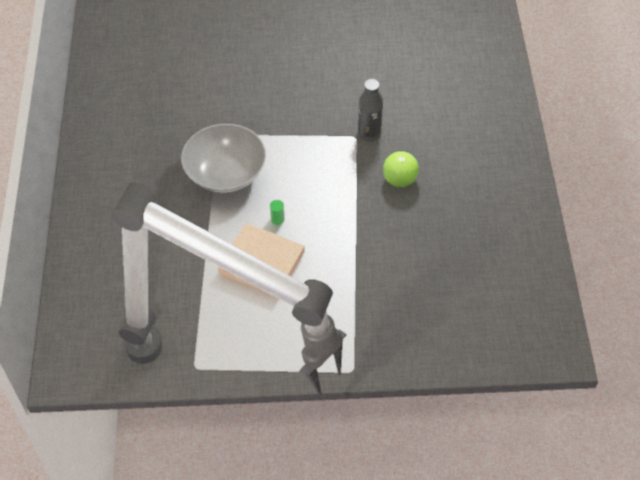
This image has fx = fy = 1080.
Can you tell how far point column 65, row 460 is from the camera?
2.4 meters.
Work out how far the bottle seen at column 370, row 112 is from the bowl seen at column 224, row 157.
0.3 meters.
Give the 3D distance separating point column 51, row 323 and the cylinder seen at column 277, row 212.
0.5 meters.
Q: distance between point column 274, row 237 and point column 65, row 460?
0.7 meters.
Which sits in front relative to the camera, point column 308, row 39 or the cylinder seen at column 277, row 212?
The cylinder seen at column 277, row 212.
